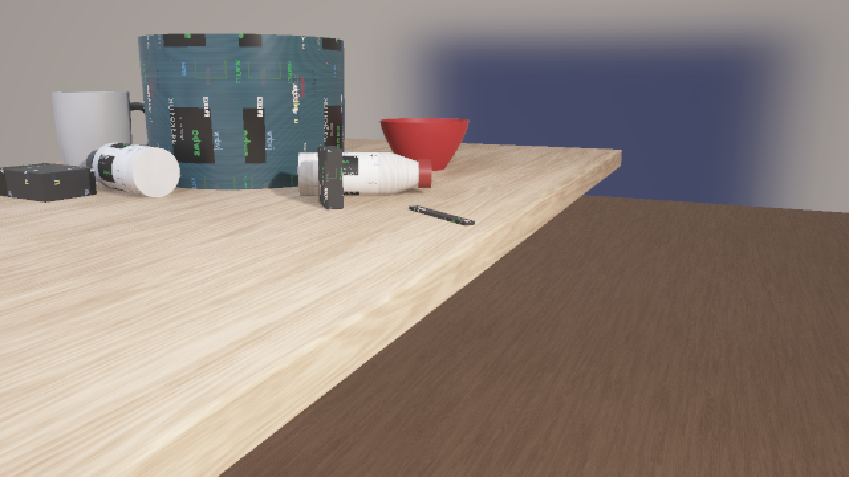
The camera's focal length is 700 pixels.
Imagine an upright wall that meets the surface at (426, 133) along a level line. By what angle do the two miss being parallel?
18 deg
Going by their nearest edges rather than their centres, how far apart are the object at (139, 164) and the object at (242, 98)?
20 millimeters
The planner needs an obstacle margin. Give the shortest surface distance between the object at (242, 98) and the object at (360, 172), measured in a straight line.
41 millimeters
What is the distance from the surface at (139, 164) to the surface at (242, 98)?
127 millimeters
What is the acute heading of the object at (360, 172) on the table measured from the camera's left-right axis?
4 deg
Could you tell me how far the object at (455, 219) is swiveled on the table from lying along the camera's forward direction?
34 deg
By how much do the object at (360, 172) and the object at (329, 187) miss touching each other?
22 millimeters
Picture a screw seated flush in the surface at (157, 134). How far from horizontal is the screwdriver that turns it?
2 deg
